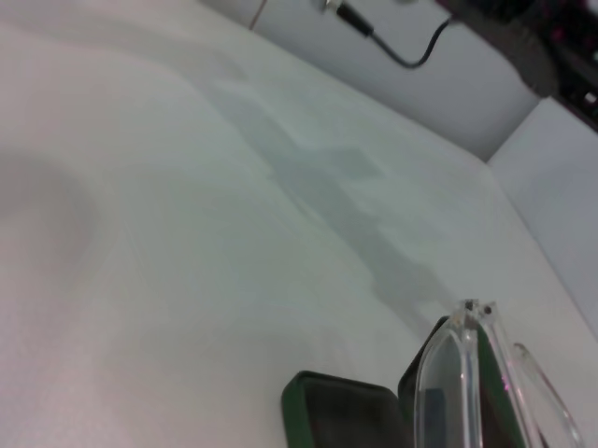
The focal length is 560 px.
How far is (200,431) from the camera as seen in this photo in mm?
249

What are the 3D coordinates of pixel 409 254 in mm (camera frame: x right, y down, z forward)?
(88, 24, 479)

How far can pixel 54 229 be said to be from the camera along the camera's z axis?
0.28 metres

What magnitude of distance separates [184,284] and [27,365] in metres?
0.10

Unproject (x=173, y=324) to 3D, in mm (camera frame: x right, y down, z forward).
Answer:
(-66, 49, 283)

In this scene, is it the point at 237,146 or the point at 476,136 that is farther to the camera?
the point at 476,136

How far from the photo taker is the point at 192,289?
1.009 feet

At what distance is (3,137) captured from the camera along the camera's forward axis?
314mm

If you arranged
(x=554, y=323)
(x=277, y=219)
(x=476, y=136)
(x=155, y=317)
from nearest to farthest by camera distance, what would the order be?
1. (x=155, y=317)
2. (x=277, y=219)
3. (x=554, y=323)
4. (x=476, y=136)

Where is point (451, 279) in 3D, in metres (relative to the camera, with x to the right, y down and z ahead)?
(0.126, 0.046, 0.488)

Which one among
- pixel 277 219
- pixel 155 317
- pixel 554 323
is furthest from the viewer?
pixel 554 323

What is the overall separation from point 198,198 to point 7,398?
0.18 meters

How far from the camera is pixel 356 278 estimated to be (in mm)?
407

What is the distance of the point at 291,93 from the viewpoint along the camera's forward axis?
593mm

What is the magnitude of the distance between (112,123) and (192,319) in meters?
0.17

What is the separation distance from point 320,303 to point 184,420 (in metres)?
0.14

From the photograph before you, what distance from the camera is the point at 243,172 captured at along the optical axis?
430mm

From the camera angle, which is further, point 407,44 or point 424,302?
point 407,44

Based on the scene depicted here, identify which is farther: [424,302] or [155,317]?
[424,302]

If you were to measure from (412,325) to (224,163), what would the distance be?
0.18 m

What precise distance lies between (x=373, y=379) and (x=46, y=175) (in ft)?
0.72

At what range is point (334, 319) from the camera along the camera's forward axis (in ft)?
1.18

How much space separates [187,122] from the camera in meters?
0.44
